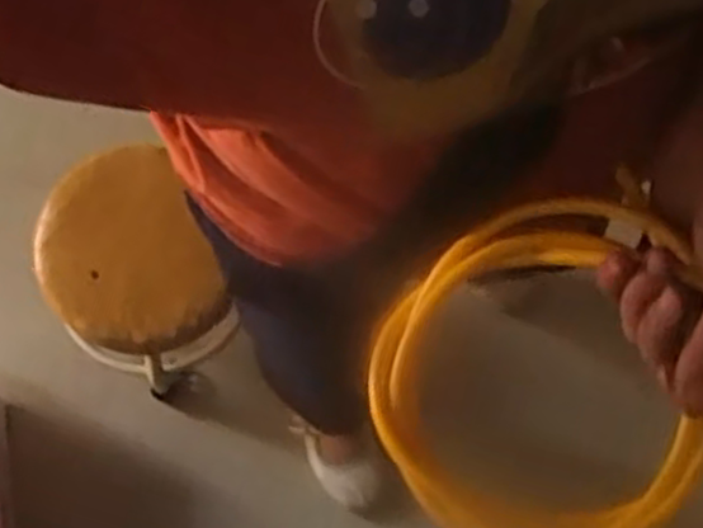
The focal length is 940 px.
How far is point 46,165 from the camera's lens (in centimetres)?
143.6

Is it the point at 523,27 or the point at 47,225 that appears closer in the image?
the point at 523,27

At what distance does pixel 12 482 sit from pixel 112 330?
28.2 centimetres

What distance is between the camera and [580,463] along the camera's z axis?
1286 mm

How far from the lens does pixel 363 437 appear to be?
135.4 centimetres

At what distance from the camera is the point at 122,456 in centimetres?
134.3

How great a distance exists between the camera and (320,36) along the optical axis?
28.3 cm

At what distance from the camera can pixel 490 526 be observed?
1.367 feet

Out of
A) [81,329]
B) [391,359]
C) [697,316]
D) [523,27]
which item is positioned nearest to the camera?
[523,27]

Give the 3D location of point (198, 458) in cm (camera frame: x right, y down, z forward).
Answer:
(-22.3, 28.3, 136.6)

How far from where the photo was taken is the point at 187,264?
125.5 cm

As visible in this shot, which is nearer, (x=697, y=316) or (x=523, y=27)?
(x=523, y=27)

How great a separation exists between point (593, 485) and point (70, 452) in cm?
72.7

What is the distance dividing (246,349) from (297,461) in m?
0.186

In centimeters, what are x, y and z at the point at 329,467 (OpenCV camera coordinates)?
(-3.3, 29.0, 135.1)

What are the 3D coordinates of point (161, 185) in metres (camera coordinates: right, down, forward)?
(-0.259, -0.107, 1.266)

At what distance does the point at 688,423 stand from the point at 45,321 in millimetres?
1173

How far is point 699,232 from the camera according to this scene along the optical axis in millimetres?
392

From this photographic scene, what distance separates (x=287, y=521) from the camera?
1342 millimetres

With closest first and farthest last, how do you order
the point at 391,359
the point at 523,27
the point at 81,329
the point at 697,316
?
the point at 523,27
the point at 697,316
the point at 391,359
the point at 81,329

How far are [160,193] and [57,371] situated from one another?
338 millimetres

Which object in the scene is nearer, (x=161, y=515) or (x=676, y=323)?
(x=676, y=323)

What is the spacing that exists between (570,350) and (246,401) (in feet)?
1.568
